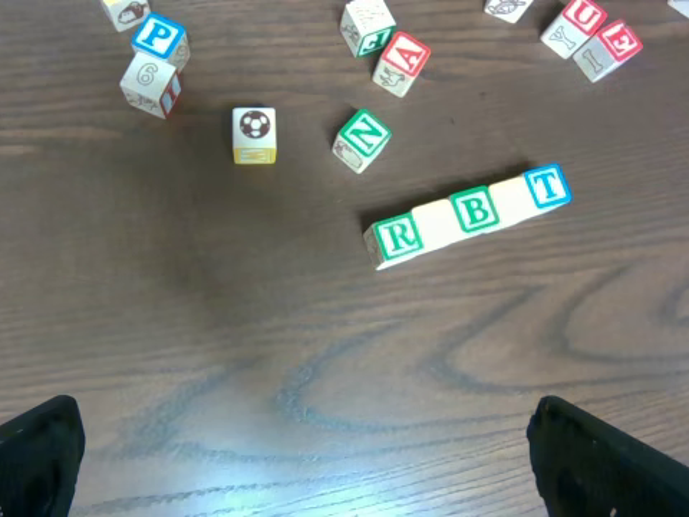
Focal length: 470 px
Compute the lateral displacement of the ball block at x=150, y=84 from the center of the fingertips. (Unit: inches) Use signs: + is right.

-4.2

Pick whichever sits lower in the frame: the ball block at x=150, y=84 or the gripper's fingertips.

The gripper's fingertips.

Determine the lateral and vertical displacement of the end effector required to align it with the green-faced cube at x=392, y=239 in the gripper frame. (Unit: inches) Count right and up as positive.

[2.4, -2.2]

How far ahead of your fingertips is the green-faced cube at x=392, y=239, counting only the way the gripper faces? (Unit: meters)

0.222

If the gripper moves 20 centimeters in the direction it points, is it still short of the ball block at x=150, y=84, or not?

Yes.

